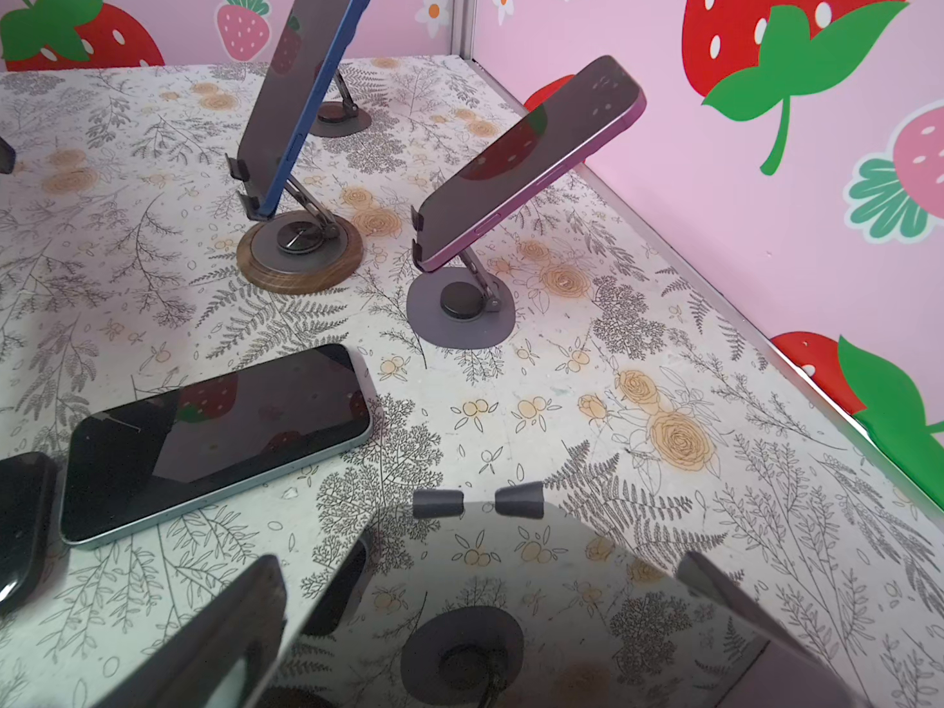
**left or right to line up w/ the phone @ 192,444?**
From what I can see, left.

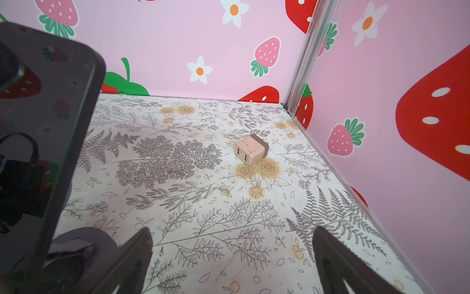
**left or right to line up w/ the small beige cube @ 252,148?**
From what I can see, right.

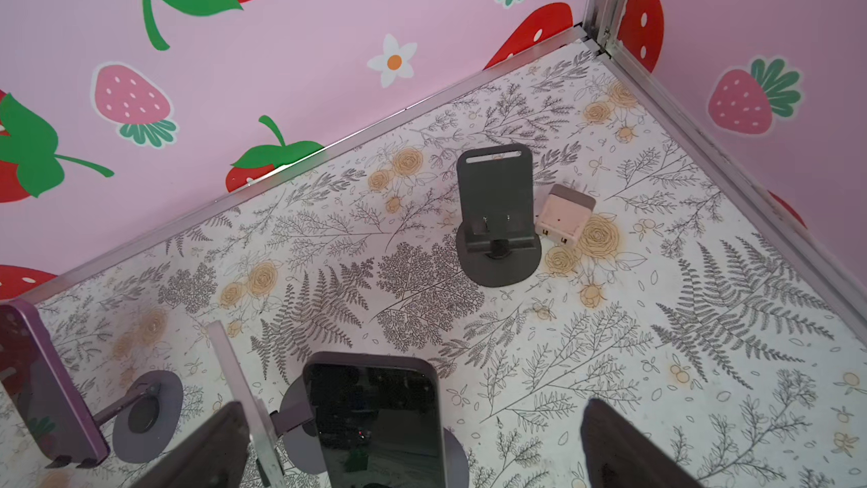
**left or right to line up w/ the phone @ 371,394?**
From what I can see, left.

